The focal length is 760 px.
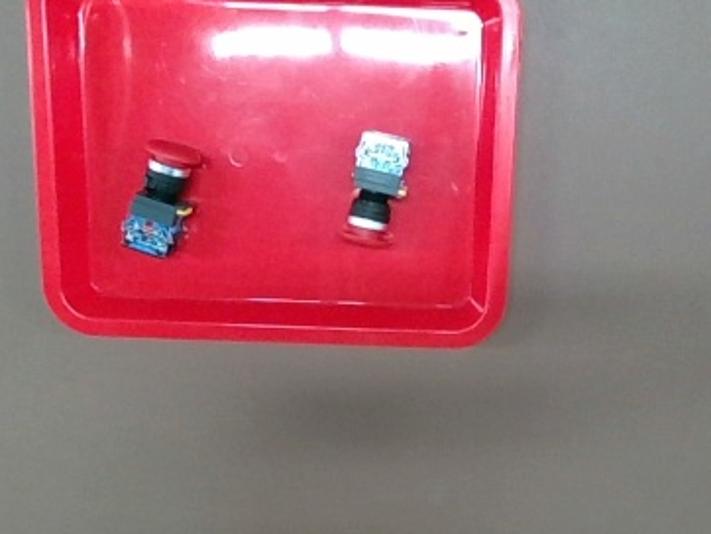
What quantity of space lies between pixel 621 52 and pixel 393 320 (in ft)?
0.82

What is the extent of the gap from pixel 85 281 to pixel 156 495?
17.8 cm

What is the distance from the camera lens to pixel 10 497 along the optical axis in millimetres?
617

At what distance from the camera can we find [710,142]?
53.7cm

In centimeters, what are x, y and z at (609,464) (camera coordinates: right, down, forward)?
(19.9, 15.5, 57.9)

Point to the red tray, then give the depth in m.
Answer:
[270, 264], 0.572 m

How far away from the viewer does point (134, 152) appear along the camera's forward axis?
565mm

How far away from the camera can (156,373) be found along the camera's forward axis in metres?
0.59

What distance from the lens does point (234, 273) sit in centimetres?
57.5

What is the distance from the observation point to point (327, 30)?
54.1 cm

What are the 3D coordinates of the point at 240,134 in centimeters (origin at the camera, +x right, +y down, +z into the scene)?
(-8.2, -9.5, 55.8)

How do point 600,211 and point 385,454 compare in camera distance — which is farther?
point 385,454

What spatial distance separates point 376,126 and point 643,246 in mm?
216

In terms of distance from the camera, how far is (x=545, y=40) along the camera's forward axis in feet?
1.75

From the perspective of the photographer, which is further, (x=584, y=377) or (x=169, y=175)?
(x=584, y=377)

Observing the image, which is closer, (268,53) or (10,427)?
(268,53)

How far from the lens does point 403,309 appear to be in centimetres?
56.8

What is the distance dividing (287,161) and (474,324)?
17.9 cm
